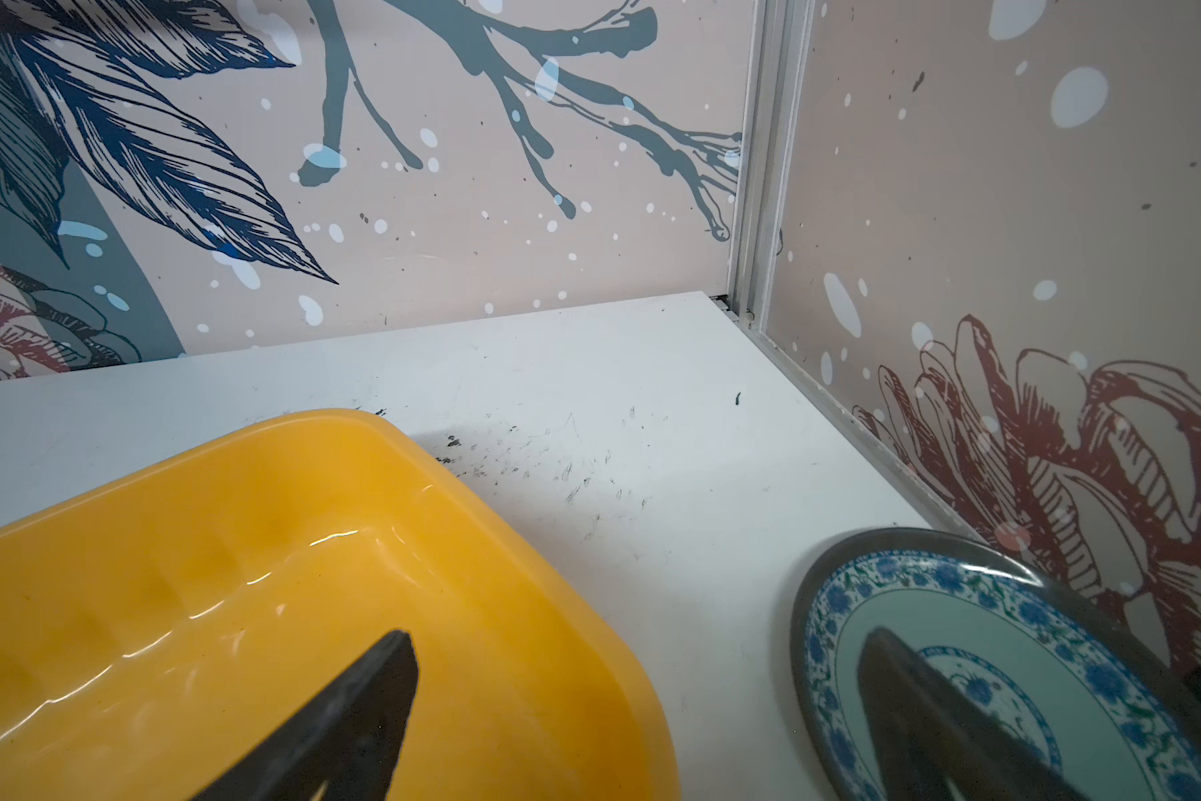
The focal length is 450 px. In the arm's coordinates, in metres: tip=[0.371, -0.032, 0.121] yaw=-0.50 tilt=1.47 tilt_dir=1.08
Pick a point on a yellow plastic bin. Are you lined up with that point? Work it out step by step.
Yellow plastic bin: pixel (202, 588)
Where the gripper would land if lowered vertically: (640, 738)
Offset right in the picture ~ -0.204 m
Offset up in the picture ~ 0.075 m
Picture right, in the arm's axes = (cos(yaw), sin(yaw)) = (cos(-0.50), sin(-0.50)) = (0.878, -0.479)
Picture up, in the arm's axes = (-sin(yaw), cos(yaw)) = (0.479, 0.878)
Move = offset right * picture right + offset up * picture up = -0.204 * (0.878, -0.479) + 0.075 * (0.479, 0.878) = (-0.143, 0.164) m
Target = tip + move = (0.371, -0.032) + (-0.143, 0.164) = (0.228, 0.132) m
Length of the move = sqrt((-0.143)**2 + 0.164**2) = 0.218 m
Lined up (within 0.02 m)? 0.218 >= 0.02, so no
